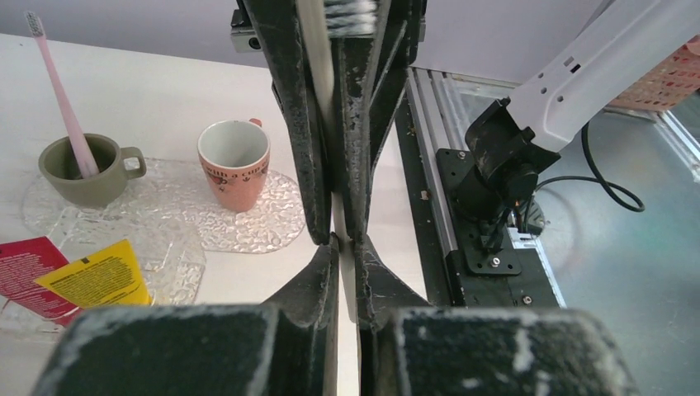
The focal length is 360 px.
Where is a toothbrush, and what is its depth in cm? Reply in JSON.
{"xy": [88, 168], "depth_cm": 35.5}
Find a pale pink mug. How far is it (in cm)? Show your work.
Location: (234, 140)
Edges: (232, 121), (237, 211)
Size in pixels = sqrt((237 - 232)^2 + (211 - 121)^2) = 90 px
True size: about 9.9 cm
Distance from the camera = focal length * true size / size in pixels = 360 * 9.9 / 90 = 39.6 cm
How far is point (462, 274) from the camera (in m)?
0.41
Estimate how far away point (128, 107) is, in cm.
46.9
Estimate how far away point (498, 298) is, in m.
0.40
